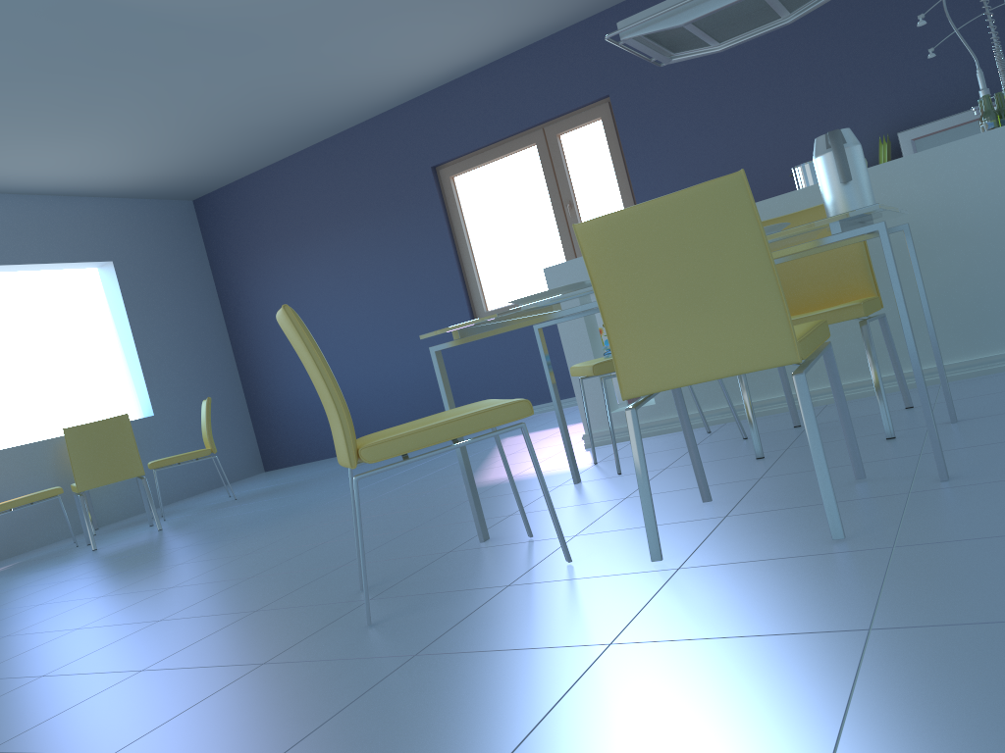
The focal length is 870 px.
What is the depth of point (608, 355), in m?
3.96
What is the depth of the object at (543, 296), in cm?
227.7
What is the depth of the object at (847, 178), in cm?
217.8
